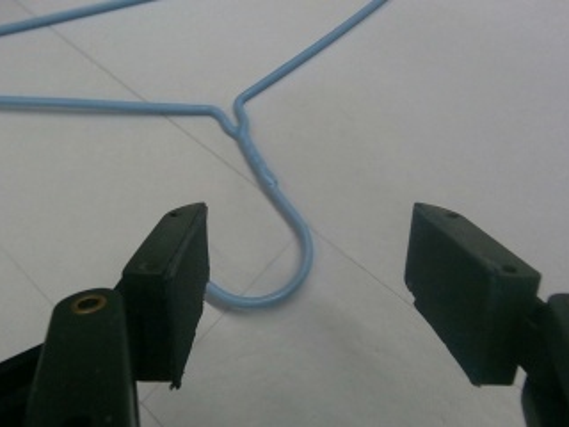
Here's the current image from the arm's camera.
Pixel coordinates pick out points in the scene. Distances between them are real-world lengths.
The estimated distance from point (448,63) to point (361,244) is 12 cm.
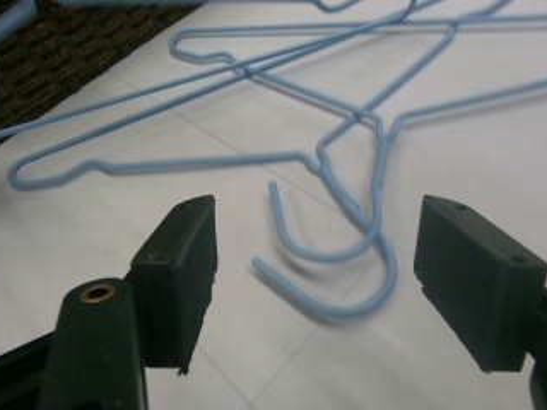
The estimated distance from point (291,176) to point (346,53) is 12 cm.
